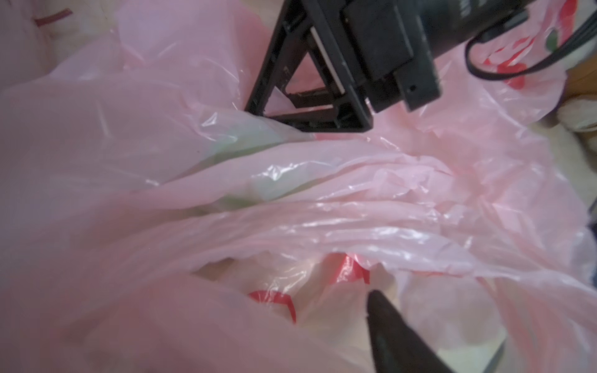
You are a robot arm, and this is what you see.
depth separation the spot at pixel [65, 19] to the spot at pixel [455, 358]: 37 millimeters
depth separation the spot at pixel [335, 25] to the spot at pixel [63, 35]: 45 millimeters
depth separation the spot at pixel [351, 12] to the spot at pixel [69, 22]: 51 millimeters
